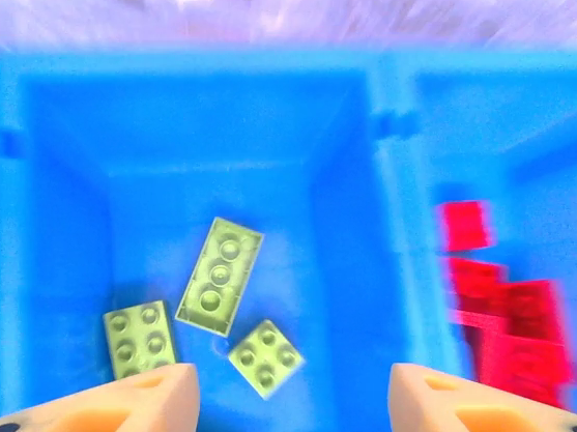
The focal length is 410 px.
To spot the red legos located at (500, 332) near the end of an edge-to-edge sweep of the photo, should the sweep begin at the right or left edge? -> Left
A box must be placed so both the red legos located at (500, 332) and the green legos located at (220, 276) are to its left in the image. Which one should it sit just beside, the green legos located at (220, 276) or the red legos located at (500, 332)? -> The red legos
